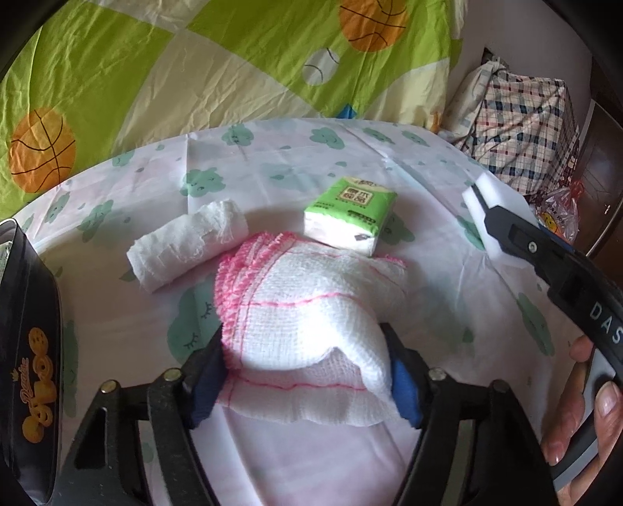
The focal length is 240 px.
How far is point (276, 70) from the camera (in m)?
0.265
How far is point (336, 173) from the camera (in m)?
0.233
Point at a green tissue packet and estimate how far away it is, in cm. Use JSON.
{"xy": [349, 216], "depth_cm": 14.4}
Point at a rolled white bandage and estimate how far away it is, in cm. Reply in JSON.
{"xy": [187, 245], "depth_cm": 12.8}
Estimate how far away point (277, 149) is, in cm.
26.2
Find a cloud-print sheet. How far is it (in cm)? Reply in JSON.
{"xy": [428, 218], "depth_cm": 20.2}
